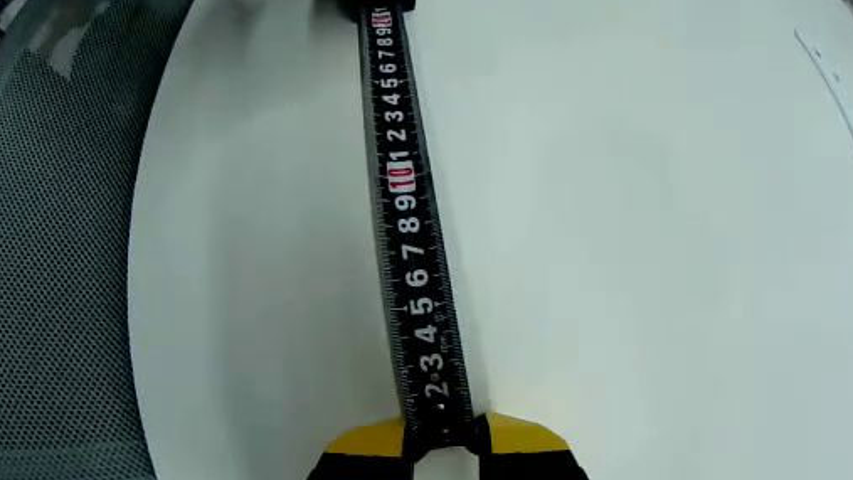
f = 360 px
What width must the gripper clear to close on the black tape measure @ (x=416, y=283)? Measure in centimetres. 2.4 cm
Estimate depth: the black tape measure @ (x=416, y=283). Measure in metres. 0.122 m
